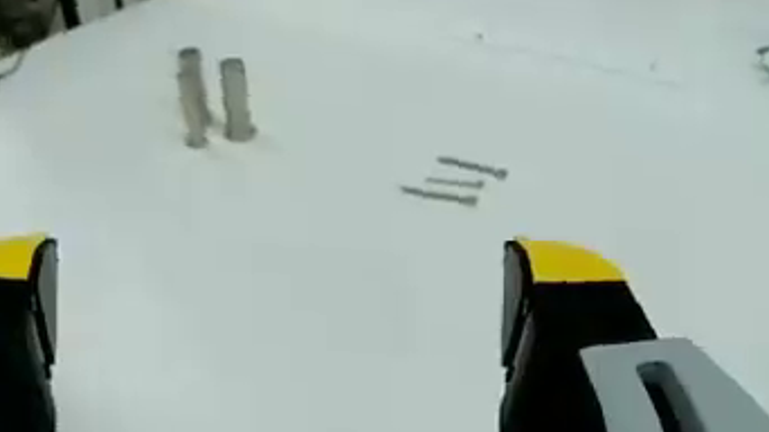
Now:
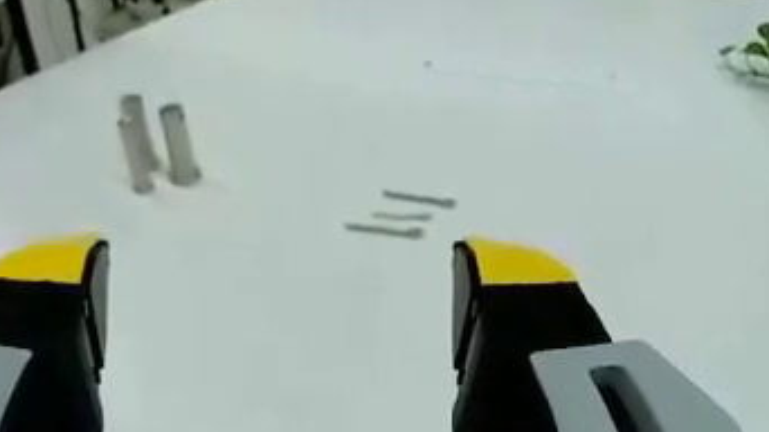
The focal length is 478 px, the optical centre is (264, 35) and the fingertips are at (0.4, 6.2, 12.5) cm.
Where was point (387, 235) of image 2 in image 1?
[441, 201]
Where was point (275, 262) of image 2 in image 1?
[330, 220]
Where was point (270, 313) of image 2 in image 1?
[326, 272]
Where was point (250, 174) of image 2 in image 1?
[303, 132]
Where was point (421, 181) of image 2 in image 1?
[473, 149]
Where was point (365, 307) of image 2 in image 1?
[420, 270]
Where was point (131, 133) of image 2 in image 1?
[188, 86]
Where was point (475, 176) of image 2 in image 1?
[525, 148]
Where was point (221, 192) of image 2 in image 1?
[274, 150]
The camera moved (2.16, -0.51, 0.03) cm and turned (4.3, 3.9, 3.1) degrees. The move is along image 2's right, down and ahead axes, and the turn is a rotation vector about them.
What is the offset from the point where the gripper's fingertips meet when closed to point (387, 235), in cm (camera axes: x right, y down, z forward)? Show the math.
Same point in image 1: (441, 201)
Lens distortion: too large to triangulate
Depth ≈ 28.5 cm
Right of the camera ≈ 8.0 cm
Down from the camera ≈ 13.1 cm
From the fingertips = (right, down, depth) - fingertips = (8.0, 13.1, 28.5) - (0.4, 6.2, 12.5) = (7.6, 6.9, 16.0) cm
Is that point where the fingertips would close? no
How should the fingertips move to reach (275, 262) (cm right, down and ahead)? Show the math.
Same point in image 1: (330, 220)
Lens distortion: too large to triangulate
Depth ≈ 27.4 cm
Right of the camera ≈ 0.7 cm
Down from the camera ≈ 14.1 cm
From the fingertips = (right, down, depth) - fingertips = (0.7, 14.1, 27.4) - (0.4, 6.2, 12.5) = (0.3, 7.9, 14.9) cm
Is that point where the fingertips would close? no
